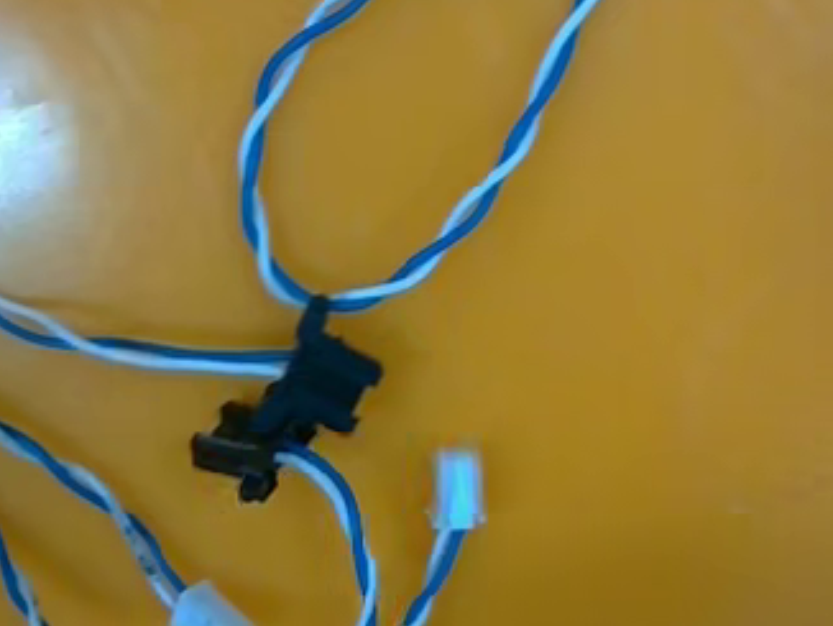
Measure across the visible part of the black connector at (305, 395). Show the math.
Real size ≈ 1.9 cm
Edge pixels: (235, 477), (349, 345)
Size in the image = √((349 - 235)² + (477 - 345)²) = 174 px
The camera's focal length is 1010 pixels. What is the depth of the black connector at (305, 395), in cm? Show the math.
Distance = focal length × real size / size in the image = 1010 × 1.9 / 174 = 11.0 cm
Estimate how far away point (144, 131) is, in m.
0.106
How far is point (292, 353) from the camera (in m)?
0.108
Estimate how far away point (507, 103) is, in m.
0.105
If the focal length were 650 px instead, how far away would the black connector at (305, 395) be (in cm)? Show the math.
Distance = focal length × real size / size in the image = 650 × 1.9 / 174 = 7.1 cm
